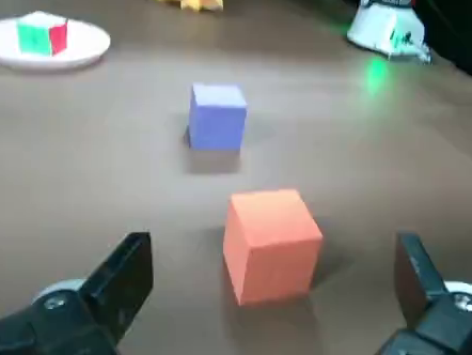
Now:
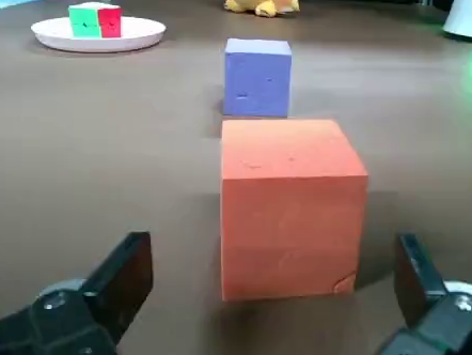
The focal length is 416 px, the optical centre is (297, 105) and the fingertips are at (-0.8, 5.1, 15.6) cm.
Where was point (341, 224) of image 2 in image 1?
[306, 263]
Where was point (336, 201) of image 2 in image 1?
[305, 252]
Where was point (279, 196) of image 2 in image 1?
[277, 253]
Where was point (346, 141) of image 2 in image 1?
[307, 209]
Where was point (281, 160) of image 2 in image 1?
[275, 230]
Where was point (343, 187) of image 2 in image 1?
[309, 244]
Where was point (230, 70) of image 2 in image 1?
[197, 118]
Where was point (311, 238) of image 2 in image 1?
[290, 271]
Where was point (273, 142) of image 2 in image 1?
[267, 214]
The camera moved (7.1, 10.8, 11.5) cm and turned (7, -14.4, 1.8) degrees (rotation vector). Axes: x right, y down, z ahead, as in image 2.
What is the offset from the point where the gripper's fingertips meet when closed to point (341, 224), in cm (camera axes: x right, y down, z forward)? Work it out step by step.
In image 1: (306, 263)
Lens distortion: small
With the camera's turn undone = (306, 263) rotated by (-7, 14.4, -1.8) degrees = (424, 330)
Disparity in y = 330 - 224 = 106 px
Pixels from centre = 330 - 105 = 225 px
Depth = (focal length * move down - pixels from centre * move ahead) / disparity = (416 * 10.8 - 225 * 11.5) / 106 = (4492.8 - 2587.5) / 106 = 1905.3 / 106 = 18.0 cm
Right of the camera = (x - centre x) * depth / focal length = (341 - 297) * 18.0 / 416 = 1.9 cm
Down from the camera = (y - centre y) * depth / focal length = (224 - 105) * 18.0 / 416 = 5.1 cm
Offset = (right, down, depth) - fingertips = (1.9, 5.1, 18.0) - (-0.8, 5.1, 15.6) = (2.7, 0.0, 2.4) cm
If I closed now, would that point be between the fingertips? no
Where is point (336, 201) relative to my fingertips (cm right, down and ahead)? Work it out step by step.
In image 1: (305, 252)
Lens distortion: small
With the camera's turn undone = (305, 252) rotated by (-7, 14.4, -1.8) degrees = (422, 318)
Disparity in y = 318 - 201 = 117 px
Pixels from centre = 318 - 105 = 213 px
Depth = (focal length * move down - pixels from centre * move ahead) / disparity = (416 * 10.8 - 213 * 11.5) / 117 = (4492.8 - 2449.5) / 117 = 2043.3 / 117 = 17.5 cm
Right of the camera = (x - centre x) * depth / focal length = (336 - 297) * 17.5 / 416 = 1.6 cm
Down from the camera = (y - centre y) * depth / focal length = (201 - 105) * 17.5 / 416 = 4.0 cm
Offset = (right, down, depth) - fingertips = (1.6, 4.0, 17.5) - (-0.8, 5.1, 15.6) = (2.4, -1.1, 1.9) cm
If I closed now, would that point be between the fingertips? no
